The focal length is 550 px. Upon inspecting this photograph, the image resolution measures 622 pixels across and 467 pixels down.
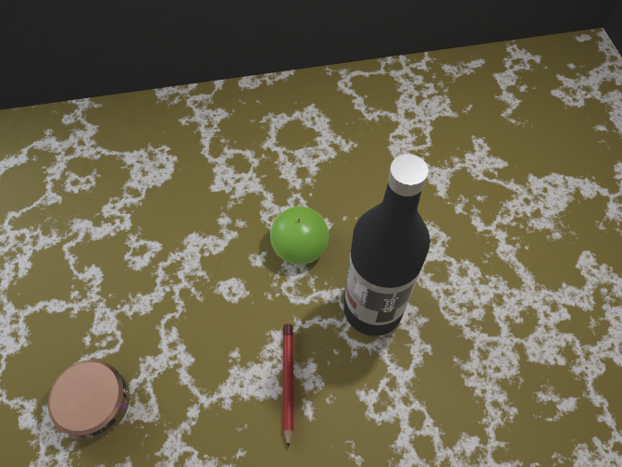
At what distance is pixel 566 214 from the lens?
0.773 m

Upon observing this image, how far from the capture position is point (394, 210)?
474mm

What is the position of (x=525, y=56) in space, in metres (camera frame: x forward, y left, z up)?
(0.923, -0.357, 0.295)

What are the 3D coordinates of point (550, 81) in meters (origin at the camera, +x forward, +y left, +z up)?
(0.896, -0.386, 0.246)

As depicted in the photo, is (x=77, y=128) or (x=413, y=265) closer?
(x=413, y=265)

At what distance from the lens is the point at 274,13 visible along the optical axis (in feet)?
2.651

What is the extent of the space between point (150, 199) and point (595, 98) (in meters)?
0.706

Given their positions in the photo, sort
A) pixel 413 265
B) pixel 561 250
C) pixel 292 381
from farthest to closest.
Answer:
pixel 561 250
pixel 292 381
pixel 413 265

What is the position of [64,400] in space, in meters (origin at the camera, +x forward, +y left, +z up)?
(0.616, 0.279, -0.189)

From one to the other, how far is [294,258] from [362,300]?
123 millimetres

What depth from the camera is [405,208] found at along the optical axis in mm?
469

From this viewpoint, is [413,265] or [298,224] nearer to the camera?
[413,265]

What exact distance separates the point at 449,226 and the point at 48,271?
549 mm

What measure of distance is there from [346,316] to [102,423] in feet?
1.015

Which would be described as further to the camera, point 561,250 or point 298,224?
point 561,250

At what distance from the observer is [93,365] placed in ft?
2.083

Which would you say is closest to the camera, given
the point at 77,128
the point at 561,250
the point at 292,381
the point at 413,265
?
the point at 413,265

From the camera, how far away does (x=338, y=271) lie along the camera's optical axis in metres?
0.732

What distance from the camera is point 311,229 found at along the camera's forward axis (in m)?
0.686

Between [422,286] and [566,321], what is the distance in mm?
182

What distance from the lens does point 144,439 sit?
2.062 ft

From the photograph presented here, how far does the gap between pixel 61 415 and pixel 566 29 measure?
961 millimetres

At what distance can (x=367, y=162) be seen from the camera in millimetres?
818
